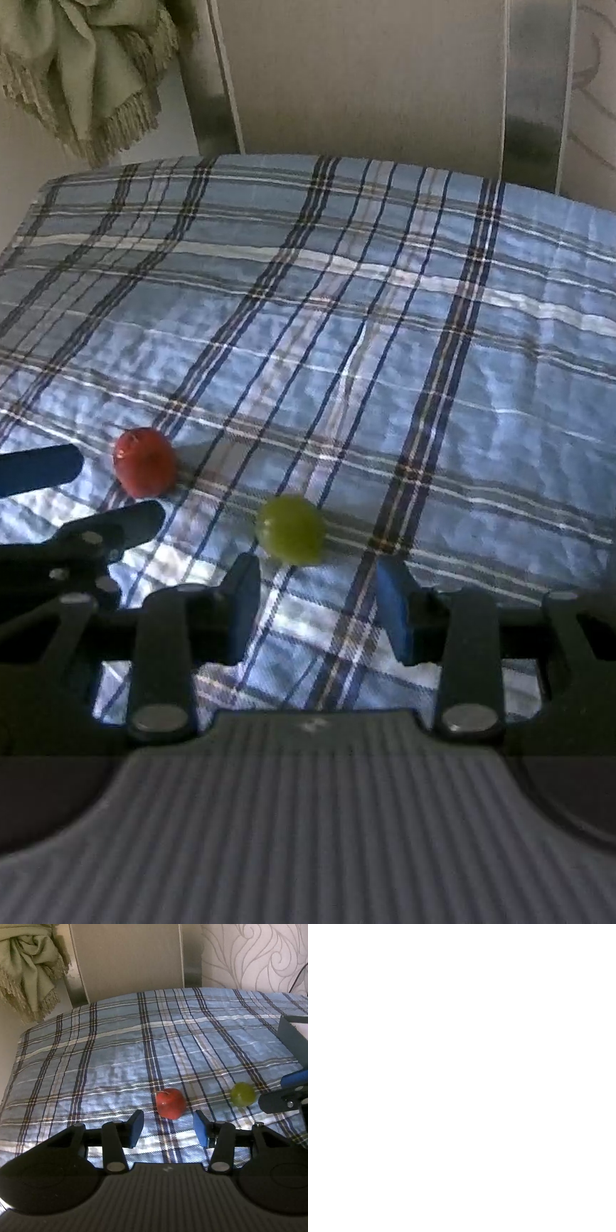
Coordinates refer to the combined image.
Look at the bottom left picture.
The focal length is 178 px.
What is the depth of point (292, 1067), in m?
0.212
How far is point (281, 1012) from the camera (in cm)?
34.6
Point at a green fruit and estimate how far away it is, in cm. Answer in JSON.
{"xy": [243, 1094], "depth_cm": 17.0}
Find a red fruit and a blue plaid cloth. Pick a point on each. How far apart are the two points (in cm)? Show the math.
Red fruit: pixel (171, 1103), depth ≈ 16.6 cm
Blue plaid cloth: pixel (121, 1056), depth ≈ 25.7 cm
Offset in the image plane ≈ 8.9 cm
Depth offset = 25.7 - 16.6 = 9.1 cm
Total distance = √(offset in the image plane² + depth offset²) = √(8.9² + 9.1²) = 12.7 cm
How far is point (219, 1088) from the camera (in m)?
0.201
